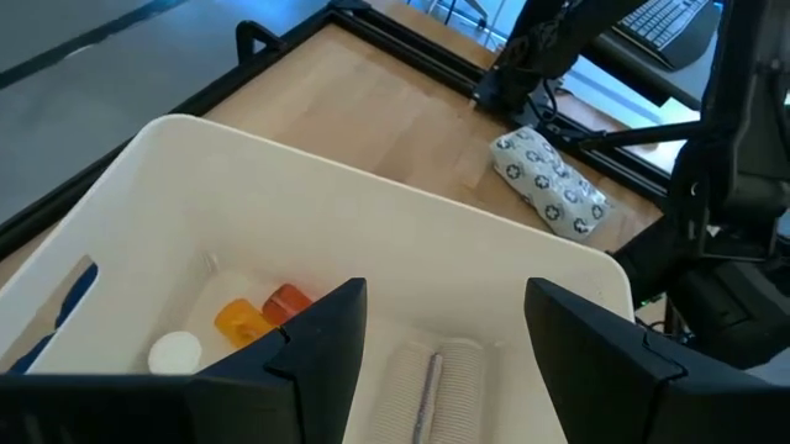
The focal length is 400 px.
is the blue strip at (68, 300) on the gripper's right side no
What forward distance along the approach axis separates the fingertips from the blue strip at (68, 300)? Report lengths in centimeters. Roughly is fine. 10
